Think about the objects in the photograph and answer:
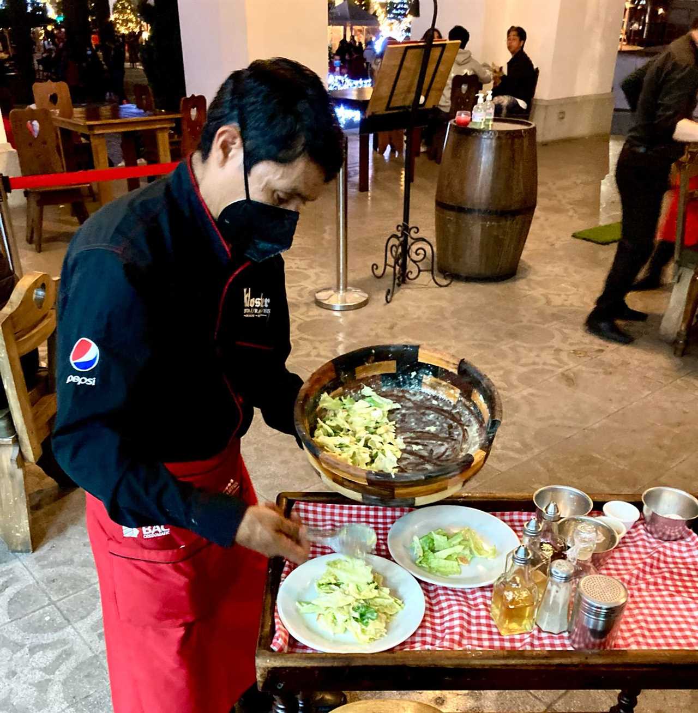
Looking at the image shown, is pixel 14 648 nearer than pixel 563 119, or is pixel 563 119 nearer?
pixel 14 648

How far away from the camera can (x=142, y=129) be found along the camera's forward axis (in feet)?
20.6

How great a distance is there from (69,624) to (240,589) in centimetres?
93

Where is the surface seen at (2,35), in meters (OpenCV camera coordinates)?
(-6.02, -5.59, 12.08)

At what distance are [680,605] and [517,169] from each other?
11.9 ft

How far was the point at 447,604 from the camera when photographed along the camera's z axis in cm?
134

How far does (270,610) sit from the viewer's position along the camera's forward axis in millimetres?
1303

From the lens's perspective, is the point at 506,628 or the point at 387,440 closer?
the point at 506,628

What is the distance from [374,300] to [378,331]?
523 mm

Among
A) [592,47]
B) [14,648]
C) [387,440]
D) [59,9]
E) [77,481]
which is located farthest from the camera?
[59,9]

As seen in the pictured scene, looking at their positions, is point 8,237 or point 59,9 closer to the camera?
point 8,237

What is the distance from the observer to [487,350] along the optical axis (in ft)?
13.2

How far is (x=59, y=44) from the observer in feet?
41.3

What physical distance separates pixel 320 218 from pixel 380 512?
519cm

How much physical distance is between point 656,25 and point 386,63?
10.0m

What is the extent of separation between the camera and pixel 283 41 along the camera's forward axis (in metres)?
7.41

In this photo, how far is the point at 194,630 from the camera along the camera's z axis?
1527 millimetres

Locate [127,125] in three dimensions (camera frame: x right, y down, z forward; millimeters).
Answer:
(-1950, -2031, 6109)

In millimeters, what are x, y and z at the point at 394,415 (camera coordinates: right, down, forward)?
(103, 133, 1575)

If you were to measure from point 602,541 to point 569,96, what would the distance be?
9388 mm

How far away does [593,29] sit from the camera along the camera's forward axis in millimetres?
9297

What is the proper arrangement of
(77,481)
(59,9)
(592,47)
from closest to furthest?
(77,481)
(592,47)
(59,9)

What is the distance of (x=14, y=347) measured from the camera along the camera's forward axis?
2.31m
